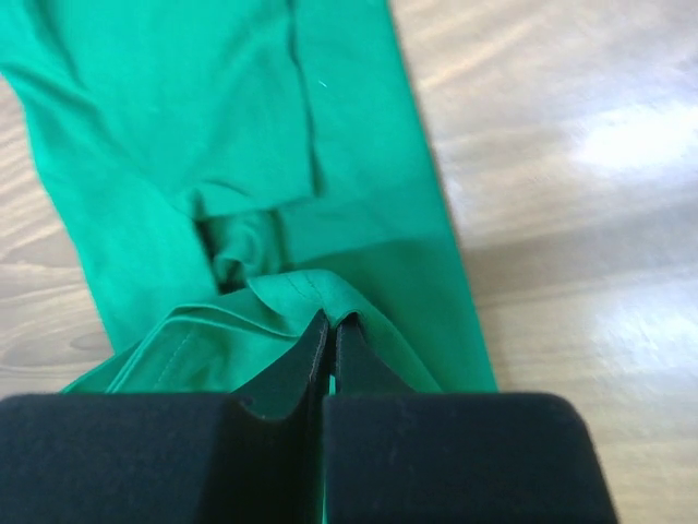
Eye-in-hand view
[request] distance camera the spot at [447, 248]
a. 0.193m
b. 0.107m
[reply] a. 0.193m
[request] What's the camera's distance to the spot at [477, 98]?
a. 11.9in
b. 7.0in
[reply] b. 7.0in
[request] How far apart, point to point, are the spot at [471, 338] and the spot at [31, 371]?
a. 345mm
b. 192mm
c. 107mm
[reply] a. 345mm
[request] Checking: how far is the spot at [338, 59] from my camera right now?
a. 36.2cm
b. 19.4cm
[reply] b. 19.4cm
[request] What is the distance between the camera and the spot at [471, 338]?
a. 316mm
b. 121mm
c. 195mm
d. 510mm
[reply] c. 195mm
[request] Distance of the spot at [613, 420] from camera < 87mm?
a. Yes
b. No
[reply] b. No
